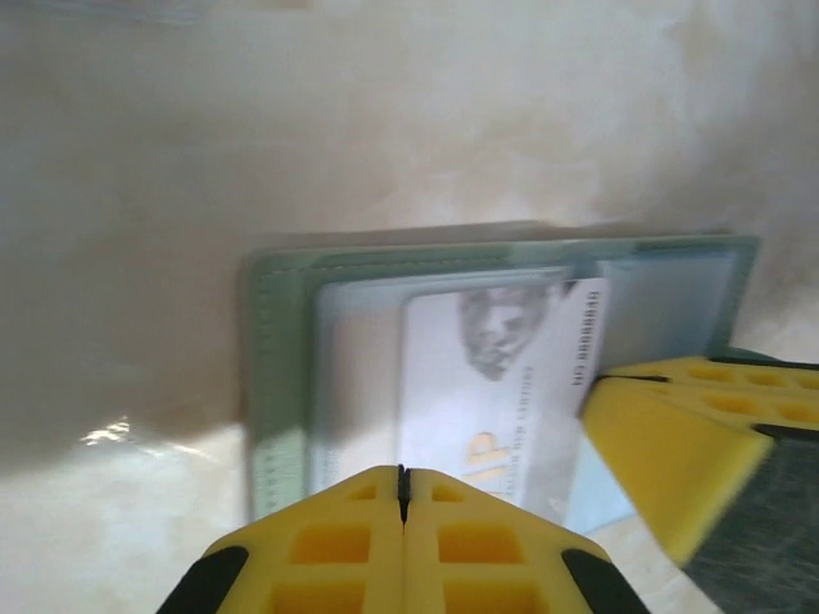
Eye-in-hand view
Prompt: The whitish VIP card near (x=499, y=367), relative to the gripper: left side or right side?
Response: right

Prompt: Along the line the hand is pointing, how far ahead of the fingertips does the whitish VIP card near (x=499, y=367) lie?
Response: 3.7 centimeters

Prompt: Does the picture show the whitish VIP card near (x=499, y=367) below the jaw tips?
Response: no

